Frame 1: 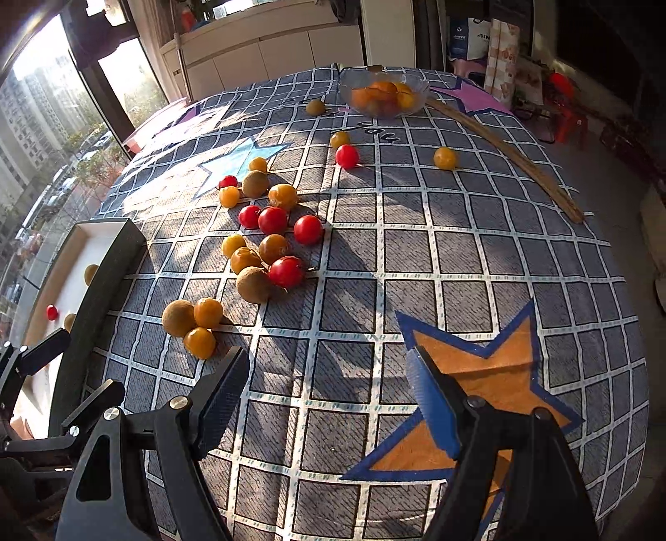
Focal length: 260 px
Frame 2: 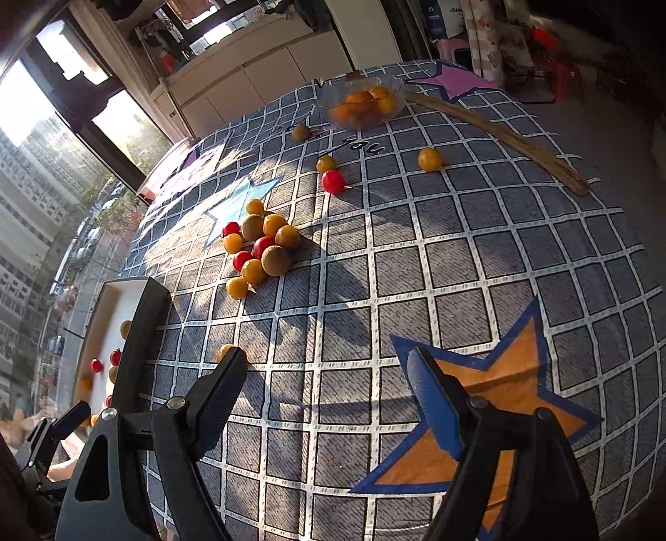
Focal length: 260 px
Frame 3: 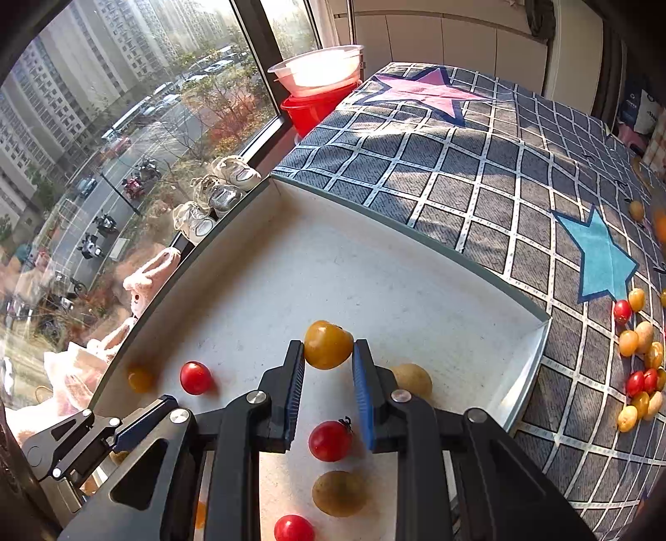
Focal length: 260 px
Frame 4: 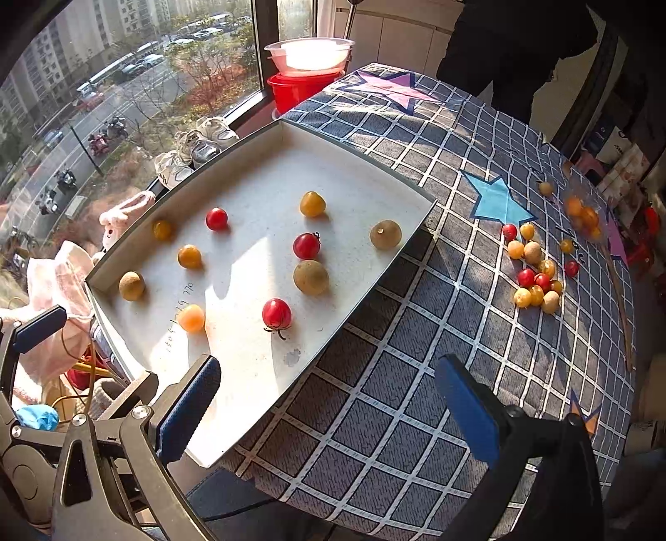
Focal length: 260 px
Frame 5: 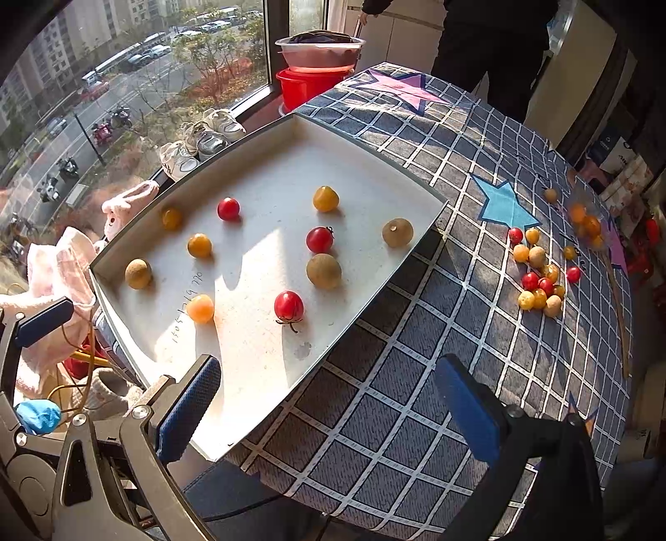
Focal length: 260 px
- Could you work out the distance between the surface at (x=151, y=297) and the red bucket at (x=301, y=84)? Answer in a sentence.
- As the crow flies, the surface at (x=151, y=297) to the red bucket at (x=301, y=84) is 44.1 inches.
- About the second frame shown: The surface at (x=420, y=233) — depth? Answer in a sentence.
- Along the camera's viewing axis, the surface at (x=420, y=233) is 7.3 inches out.
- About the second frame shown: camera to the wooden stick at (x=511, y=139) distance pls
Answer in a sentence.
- The photo places the wooden stick at (x=511, y=139) at a depth of 7.3 inches.
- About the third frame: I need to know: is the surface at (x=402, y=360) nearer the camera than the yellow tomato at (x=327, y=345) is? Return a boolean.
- False
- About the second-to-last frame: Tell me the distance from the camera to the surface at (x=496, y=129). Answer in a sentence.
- Relative to the camera, the surface at (x=496, y=129) sits at a depth of 14.6 inches.
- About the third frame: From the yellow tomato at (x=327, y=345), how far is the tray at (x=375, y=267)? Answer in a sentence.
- The yellow tomato at (x=327, y=345) and the tray at (x=375, y=267) sit about 2.8 inches from each other.
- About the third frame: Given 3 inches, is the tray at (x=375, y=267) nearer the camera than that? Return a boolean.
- False
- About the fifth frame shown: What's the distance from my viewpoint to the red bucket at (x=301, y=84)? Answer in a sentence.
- From where the picture was taken, the red bucket at (x=301, y=84) is about 34.3 inches away.
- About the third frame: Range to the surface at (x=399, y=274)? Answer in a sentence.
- Measured from the camera, the surface at (x=399, y=274) is 6.1 inches away.
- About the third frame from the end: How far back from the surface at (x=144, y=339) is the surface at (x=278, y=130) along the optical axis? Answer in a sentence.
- From the viewpoint, the surface at (x=278, y=130) is farther than the surface at (x=144, y=339) by approximately 34.6 inches.
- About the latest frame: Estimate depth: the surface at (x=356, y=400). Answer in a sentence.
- The range from the camera to the surface at (x=356, y=400) is 7.0 inches.
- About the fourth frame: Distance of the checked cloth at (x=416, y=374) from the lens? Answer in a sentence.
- The checked cloth at (x=416, y=374) lies at roughly 7.4 inches from the camera.
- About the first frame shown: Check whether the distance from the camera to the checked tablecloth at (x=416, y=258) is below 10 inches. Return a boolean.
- True
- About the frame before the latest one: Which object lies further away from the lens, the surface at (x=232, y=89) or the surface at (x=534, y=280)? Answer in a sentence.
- From the camera's viewpoint, the farther of the surface at (x=232, y=89) and the surface at (x=534, y=280) is the surface at (x=232, y=89).
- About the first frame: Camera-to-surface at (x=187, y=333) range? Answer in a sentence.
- The distance between the lens and the surface at (x=187, y=333) is 5.9 inches.
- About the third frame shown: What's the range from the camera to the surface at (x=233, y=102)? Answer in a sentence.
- Measured from the camera, the surface at (x=233, y=102) is 34.2 inches away.
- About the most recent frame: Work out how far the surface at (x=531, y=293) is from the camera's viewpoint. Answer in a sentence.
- In camera coordinates, the surface at (x=531, y=293) has a depth of 8.1 inches.
